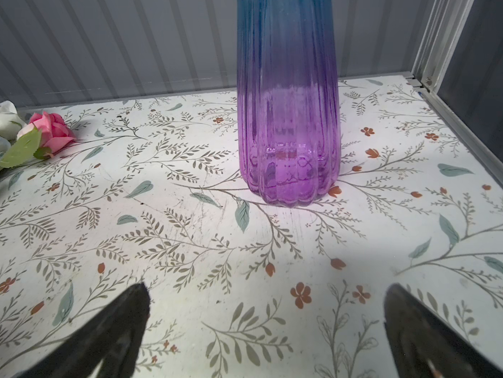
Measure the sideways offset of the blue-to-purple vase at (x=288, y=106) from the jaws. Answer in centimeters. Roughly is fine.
Right by 2 cm.
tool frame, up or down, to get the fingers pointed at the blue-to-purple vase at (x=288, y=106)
Up.
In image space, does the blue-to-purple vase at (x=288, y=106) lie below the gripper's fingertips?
No.
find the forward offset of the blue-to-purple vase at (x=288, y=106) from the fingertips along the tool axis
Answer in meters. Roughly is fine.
About 0.12 m.
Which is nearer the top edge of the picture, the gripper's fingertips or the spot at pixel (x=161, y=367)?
The gripper's fingertips.
